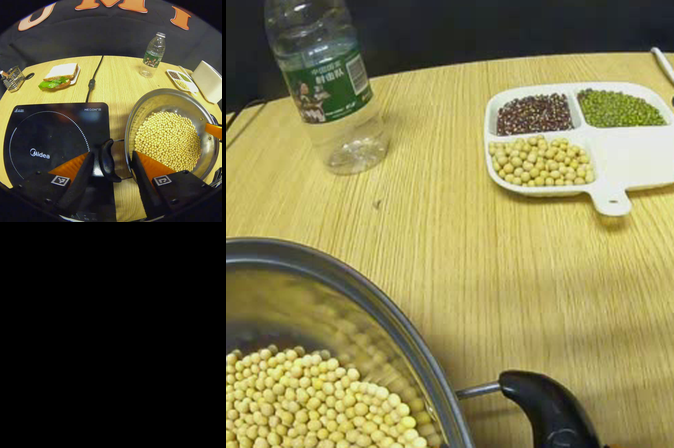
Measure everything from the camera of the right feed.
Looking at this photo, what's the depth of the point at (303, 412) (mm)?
197 mm.
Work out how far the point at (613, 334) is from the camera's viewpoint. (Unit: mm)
211 mm.
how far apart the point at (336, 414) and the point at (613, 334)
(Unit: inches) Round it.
6 in.
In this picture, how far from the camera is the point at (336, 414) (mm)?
197 mm.
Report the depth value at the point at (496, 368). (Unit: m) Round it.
0.21 m.
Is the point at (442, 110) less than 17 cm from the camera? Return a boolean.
False
